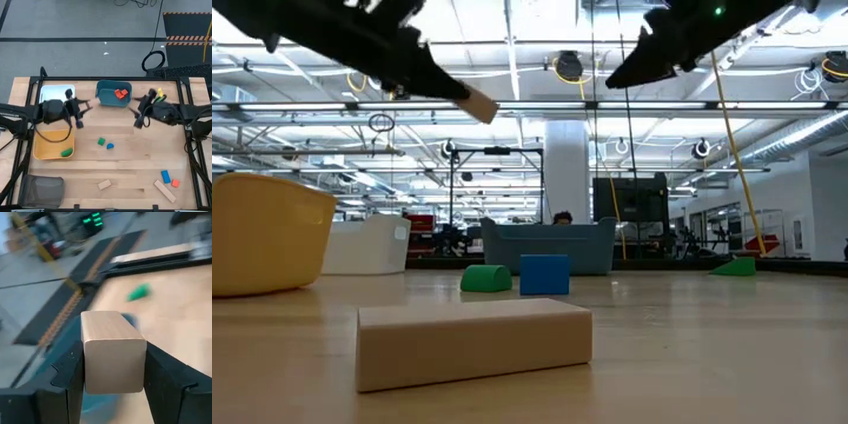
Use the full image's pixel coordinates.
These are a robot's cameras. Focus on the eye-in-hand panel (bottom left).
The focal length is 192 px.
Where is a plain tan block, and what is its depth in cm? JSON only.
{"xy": [112, 351], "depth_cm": 8.9}
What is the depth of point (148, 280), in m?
0.578
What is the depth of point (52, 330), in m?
2.150
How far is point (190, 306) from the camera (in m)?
0.430
